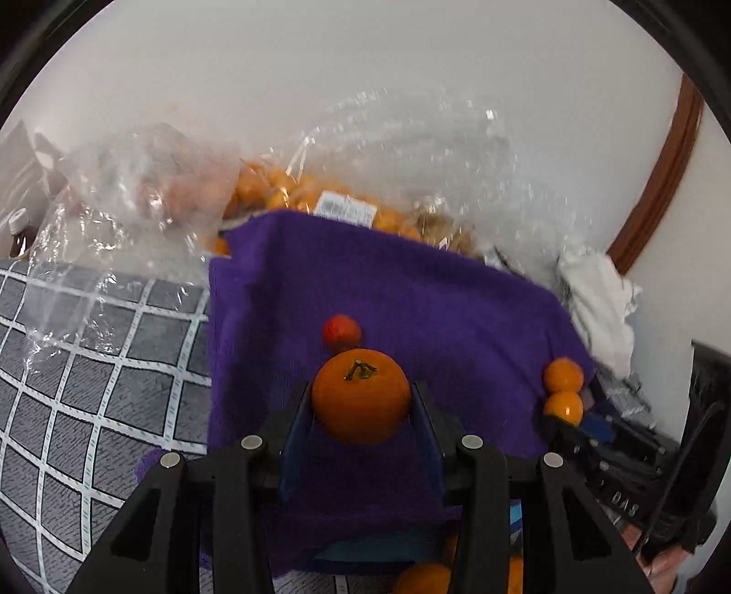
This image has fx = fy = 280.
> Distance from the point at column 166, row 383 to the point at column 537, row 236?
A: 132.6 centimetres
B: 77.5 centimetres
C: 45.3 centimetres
C
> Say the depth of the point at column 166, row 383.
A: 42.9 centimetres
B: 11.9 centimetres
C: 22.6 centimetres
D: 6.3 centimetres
B
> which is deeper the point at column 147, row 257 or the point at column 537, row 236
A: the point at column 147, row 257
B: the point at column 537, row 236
B
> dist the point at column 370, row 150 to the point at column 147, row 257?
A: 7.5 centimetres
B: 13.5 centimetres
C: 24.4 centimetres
C
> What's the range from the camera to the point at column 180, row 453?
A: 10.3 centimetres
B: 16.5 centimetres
A
